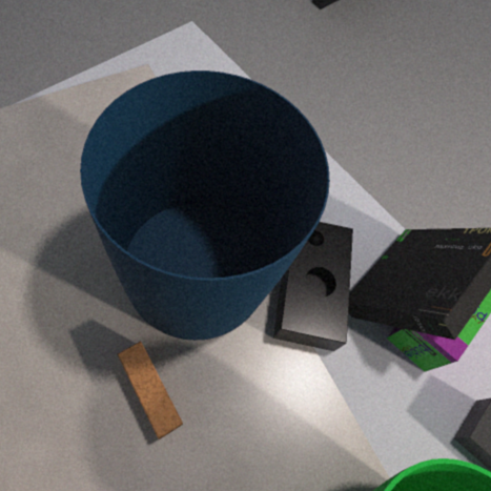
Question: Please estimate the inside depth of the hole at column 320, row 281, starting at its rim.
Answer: 0.5 inches

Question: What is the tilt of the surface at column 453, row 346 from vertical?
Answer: 90°

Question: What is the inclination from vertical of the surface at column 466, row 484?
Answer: 13°

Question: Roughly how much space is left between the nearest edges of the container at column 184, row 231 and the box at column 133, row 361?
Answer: 0.6 inches

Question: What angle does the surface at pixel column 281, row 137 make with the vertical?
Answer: 2°

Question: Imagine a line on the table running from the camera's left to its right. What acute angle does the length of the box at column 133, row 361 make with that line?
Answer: 57°

